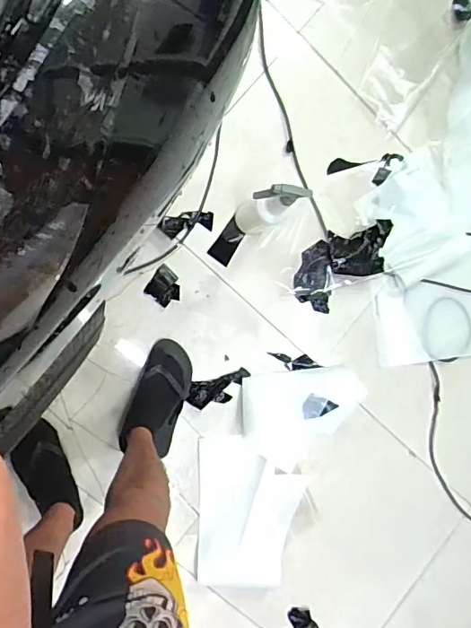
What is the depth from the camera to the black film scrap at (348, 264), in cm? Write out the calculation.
Edges: (295, 297), (392, 224)
Actual size across the line of sight ≈ 31.6 cm
Size in pixels = √((392 − 295)² + (297 − 224)²) = 121 px
Focal length ≈ 510 px
Distance from the camera = focal length × actual size / size in pixels = 510 × 31.6 / 121 = 133.2 cm
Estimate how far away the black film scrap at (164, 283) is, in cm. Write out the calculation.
Edges: (150, 278), (179, 300)
Actual size across the line of sight ≈ 8.8 cm
Size in pixels = √((179 − 150)² + (300 − 278)²) = 36 px
Distance from the camera = focal length × actual size / size in pixels = 510 × 8.8 / 36 = 124.7 cm
